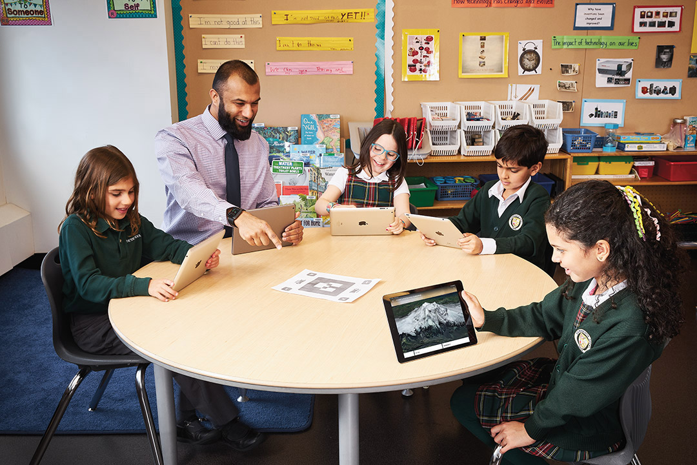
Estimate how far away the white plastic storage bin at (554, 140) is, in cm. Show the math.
Edges: (553, 128), (553, 153)
Physical span across the view ≈ 16.7 cm
Apparent span = 153 - 128 = 25 px
Focal length ≈ 570 px
Depth = focal length · physical span / apparent span = 570 · 16.7 / 25 = 380.8 cm
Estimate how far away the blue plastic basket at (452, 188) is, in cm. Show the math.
Edges: (433, 181), (478, 180)
Physical span across the view ≈ 30.9 cm
Apparent span = √((478 - 433)² + (181 - 180)²) = 45 px
Depth = focal length · physical span / apparent span = 570 · 30.9 / 45 = 391.4 cm
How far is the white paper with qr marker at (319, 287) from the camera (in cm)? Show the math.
Edges: (272, 287), (379, 278)
Physical span across the view ≈ 34.0 cm
Apparent span = √((379 - 272)² + (287 - 278)²) = 107 px
Depth = focal length · physical span / apparent span = 570 · 34.0 / 107 = 181.1 cm
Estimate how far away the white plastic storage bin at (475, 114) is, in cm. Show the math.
Edges: (460, 116), (494, 116)
Physical span across the view ≈ 23.0 cm
Apparent span = 494 - 460 = 34 px
Depth = focal length · physical span / apparent span = 570 · 23.0 / 34 = 385.6 cm
